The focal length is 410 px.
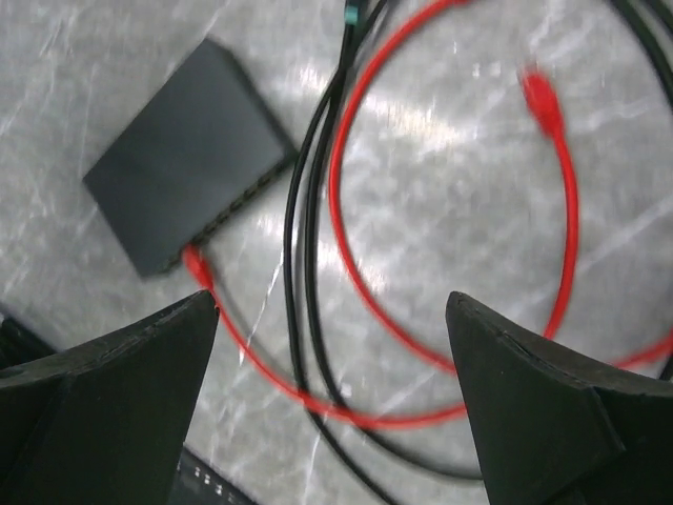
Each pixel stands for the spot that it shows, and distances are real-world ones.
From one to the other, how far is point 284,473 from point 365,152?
0.838 ft

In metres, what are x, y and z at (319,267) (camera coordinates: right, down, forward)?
(-0.018, 0.012, 0.293)

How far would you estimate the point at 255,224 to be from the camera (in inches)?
12.09

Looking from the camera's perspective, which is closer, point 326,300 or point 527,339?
point 527,339

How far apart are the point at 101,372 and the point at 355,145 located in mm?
221

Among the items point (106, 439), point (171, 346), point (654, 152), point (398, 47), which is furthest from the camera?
point (398, 47)

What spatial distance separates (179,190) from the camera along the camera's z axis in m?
0.297

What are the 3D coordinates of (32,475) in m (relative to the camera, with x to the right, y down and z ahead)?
(-0.050, 0.036, 0.066)

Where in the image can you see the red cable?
(337, 200)

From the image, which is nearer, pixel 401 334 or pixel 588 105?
pixel 588 105

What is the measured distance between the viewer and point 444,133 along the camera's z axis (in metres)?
0.252

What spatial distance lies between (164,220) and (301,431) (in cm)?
19.0

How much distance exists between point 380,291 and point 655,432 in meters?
0.230

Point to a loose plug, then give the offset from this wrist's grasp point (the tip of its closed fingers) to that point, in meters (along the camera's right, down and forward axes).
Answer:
(538, 95), offset (0.111, -0.103, 0.074)

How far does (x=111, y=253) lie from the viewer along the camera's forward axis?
0.363 m

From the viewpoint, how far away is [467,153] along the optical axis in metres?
0.249

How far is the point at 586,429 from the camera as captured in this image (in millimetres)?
62

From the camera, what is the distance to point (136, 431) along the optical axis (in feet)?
0.306

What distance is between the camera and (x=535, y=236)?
24.1 centimetres
